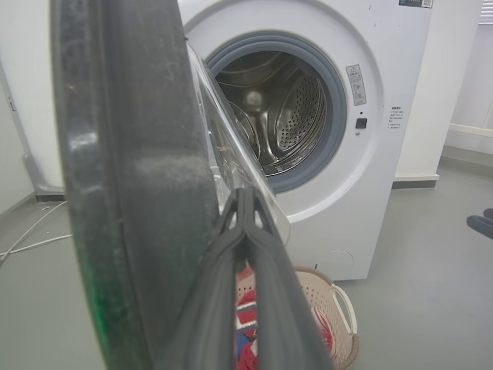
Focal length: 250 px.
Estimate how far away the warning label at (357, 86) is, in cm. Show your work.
Real span ≈ 7.9 cm
Endpoints: (352, 65), (361, 103)
Apparent span = sqrt((361 - 352)^2 + (103 - 65)^2) = 39 px
Distance = focal length * real span / apparent span = 250 * 7.9 / 39 = 50.6 cm
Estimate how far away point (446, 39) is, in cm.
101.7
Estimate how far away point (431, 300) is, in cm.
68.6
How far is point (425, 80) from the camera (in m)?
1.083
